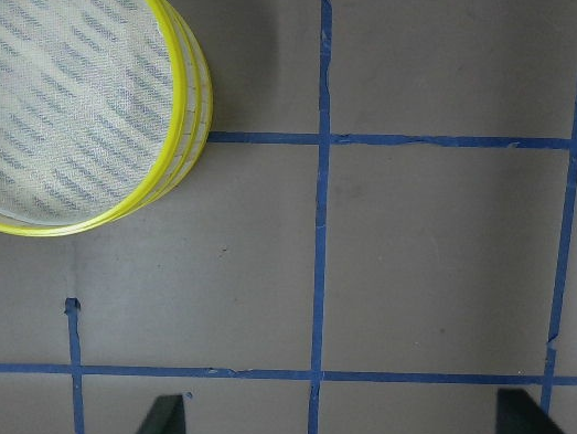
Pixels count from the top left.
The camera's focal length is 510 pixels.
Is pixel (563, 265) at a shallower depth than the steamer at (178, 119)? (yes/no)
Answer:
No
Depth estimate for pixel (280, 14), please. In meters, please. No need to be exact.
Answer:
0.47 m
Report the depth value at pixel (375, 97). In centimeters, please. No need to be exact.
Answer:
47 cm
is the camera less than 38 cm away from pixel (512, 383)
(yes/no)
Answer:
No
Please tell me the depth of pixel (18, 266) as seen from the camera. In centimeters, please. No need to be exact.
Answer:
51 cm
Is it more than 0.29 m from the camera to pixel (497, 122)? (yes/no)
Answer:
Yes
